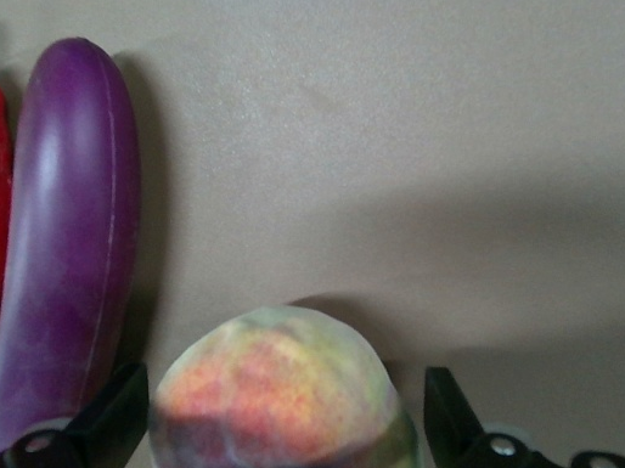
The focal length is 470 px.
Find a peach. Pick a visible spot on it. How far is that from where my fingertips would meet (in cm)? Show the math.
Where the fingertips would meet: at (290, 377), depth ≈ 16.4 cm
Peach: at (282, 393), depth ≈ 11.6 cm
Ahead = object depth - fingertip depth = 11.6 - 16.4 = -4.8 cm
Right of the fingertips ≈ 0.1 cm
Down from the fingertips ≈ -1.3 cm
Straight-line distance = √(ahead² + right² + down²) = √((-4.8)² + 0.1² + (-1.3)²) = 5.0 cm
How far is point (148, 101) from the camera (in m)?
0.177
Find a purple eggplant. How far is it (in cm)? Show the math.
Location: (77, 161)
Opposite edges: (48, 419), (94, 44)
Apparent span = √((94 - 48)² + (419 - 44)²) = 378 px
Physical span ≈ 12.8 cm
Distance from the camera = focal length × physical span / apparent span = 470 × 12.8 / 378 = 15.9 cm
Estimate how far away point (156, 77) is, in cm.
17.6
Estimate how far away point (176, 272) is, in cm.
18.2
